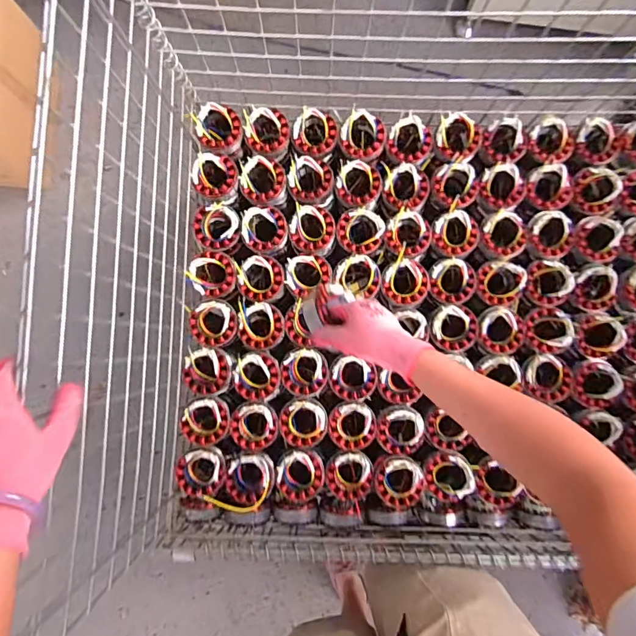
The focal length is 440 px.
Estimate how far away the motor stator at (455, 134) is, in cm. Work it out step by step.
Edge pixels: (458, 112), (458, 162)
Physical size ≈ 9.6 cm
Size in the image = 162 − 112 = 50 px
Distance from the camera = focal length × physical size ÷ size in the image = 440 × 9.6 ÷ 50 = 84.5 cm
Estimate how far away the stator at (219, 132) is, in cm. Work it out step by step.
Edge pixels: (216, 102), (216, 153)
Physical size ≈ 9.7 cm
Size in the image = 153 − 102 = 51 px
Distance from the camera = focal length × physical size ÷ size in the image = 440 × 9.7 ÷ 51 = 83.7 cm
